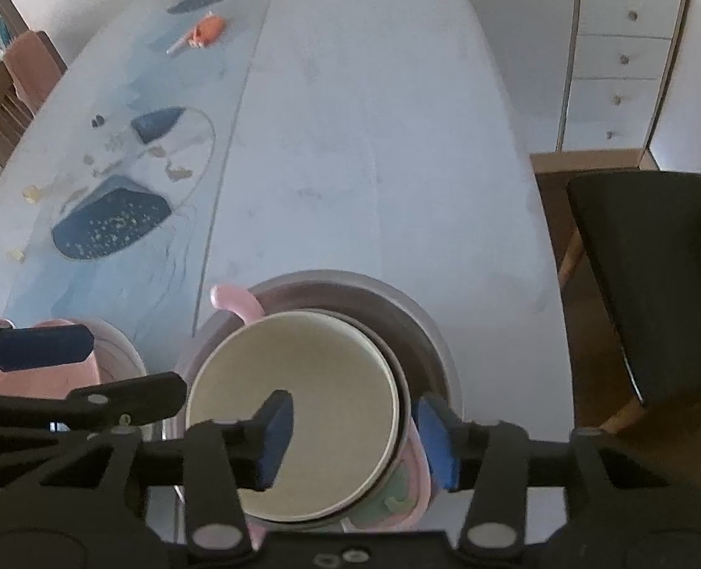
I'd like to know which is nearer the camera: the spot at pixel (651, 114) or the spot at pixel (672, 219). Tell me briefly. Looks like the spot at pixel (672, 219).
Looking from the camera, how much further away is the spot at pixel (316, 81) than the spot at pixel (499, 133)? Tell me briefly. Depth difference is 10.7 centimetres.
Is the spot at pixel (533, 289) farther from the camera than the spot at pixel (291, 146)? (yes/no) no
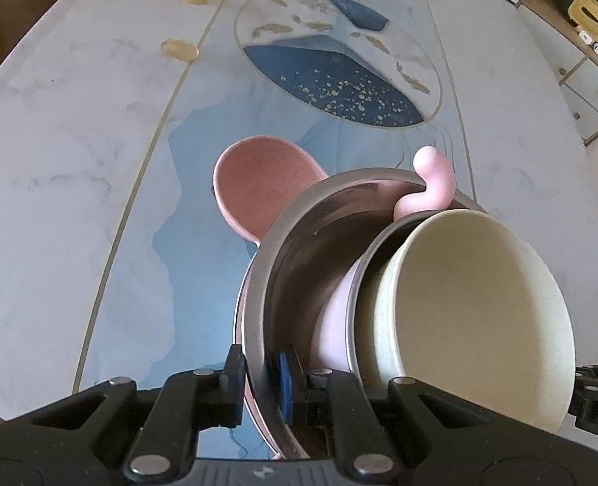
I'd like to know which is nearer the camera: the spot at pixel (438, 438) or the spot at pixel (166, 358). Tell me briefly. Looks like the spot at pixel (438, 438).
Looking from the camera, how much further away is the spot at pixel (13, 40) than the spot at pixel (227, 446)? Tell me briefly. Depth difference is 96.3 centimetres.
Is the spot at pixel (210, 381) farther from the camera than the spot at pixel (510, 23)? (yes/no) no
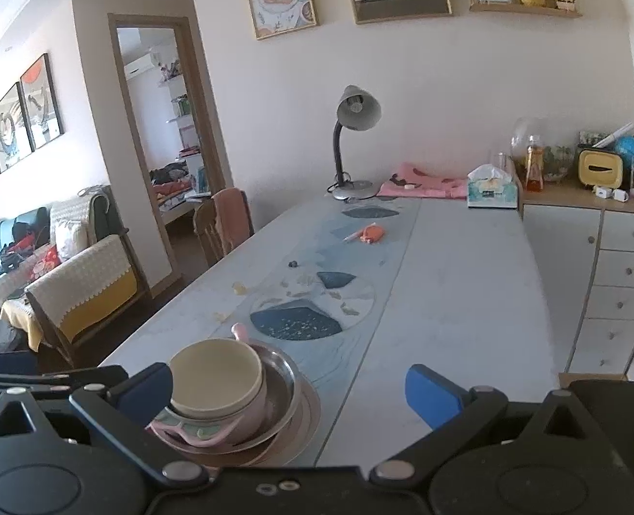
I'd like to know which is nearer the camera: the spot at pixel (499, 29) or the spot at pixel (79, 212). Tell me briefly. Looks like the spot at pixel (499, 29).
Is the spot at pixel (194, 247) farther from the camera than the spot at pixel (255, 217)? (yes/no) yes
